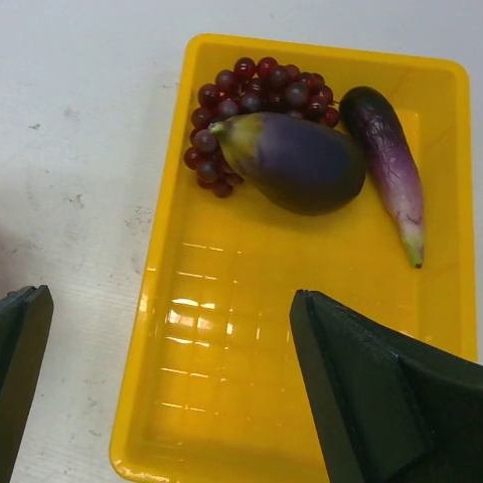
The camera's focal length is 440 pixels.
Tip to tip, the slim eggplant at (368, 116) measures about 6 inches.
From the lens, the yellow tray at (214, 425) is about 14 inches away.
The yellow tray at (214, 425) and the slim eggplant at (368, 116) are 12 inches apart.
